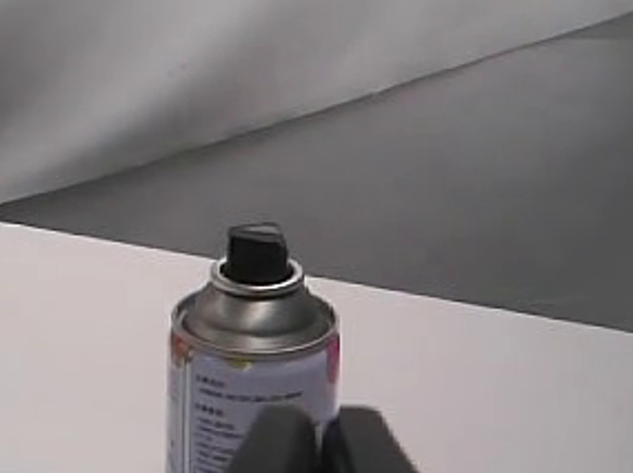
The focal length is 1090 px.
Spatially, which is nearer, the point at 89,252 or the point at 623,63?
the point at 89,252

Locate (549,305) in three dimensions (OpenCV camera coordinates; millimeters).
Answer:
(219, 65, 1034)

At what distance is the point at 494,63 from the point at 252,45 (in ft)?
0.71

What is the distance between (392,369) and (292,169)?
423 millimetres

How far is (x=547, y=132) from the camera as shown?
0.98 metres

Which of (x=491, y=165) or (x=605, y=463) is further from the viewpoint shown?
(x=491, y=165)

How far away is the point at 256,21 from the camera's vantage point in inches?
38.23

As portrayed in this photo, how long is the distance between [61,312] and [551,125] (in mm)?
494

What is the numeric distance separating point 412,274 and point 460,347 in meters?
0.38

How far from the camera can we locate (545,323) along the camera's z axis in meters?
0.71

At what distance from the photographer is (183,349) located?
35.6cm

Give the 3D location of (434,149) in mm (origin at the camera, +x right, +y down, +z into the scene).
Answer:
(107, -79, 999)

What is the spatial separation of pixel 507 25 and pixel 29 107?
1.483ft

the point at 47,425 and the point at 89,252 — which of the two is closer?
the point at 47,425

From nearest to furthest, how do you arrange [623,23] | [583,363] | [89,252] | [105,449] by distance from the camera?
[105,449]
[583,363]
[89,252]
[623,23]

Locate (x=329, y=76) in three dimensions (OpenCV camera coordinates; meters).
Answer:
(0.012, -0.144, 0.988)

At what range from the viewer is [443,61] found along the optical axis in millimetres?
970

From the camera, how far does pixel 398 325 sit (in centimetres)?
69.1

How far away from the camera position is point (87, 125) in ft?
3.39

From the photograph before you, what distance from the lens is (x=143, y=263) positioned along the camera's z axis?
760mm

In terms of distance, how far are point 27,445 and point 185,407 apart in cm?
20.8

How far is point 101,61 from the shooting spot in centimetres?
101.0

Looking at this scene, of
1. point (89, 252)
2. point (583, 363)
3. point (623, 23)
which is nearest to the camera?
point (583, 363)
